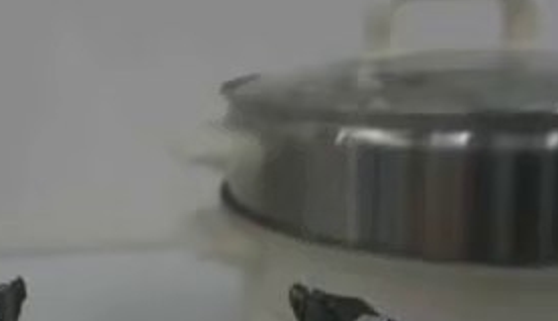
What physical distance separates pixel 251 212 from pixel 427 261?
10.1 cm

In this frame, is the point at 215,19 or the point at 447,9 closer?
the point at 215,19

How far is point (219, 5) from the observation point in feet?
2.392

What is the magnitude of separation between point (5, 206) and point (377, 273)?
0.504 m

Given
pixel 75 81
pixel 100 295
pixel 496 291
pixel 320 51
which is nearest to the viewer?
pixel 496 291

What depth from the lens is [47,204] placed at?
2.378 ft

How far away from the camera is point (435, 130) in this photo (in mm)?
334

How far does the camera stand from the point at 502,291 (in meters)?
0.341

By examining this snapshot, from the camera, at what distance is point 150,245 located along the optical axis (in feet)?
2.486

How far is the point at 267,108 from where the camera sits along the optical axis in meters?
0.378

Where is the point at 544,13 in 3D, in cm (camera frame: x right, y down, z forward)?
(29.4, -16.9, 83.4)

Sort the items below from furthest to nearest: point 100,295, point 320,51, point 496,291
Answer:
point 320,51
point 100,295
point 496,291

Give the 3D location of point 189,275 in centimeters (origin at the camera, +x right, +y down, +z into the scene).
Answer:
(-9.3, 11.7, 67.7)

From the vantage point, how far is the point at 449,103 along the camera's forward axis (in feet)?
1.127

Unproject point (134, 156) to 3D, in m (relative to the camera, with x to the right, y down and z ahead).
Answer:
(-0.164, -0.004, 0.741)

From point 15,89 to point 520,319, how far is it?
54.5 centimetres

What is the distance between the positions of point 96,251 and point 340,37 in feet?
1.202

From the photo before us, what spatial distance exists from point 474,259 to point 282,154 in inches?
4.18

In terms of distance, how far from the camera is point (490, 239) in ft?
1.103

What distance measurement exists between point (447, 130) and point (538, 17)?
0.542 meters

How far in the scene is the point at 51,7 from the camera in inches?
26.72

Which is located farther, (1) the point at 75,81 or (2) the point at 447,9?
(2) the point at 447,9

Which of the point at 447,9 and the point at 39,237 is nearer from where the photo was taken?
the point at 39,237
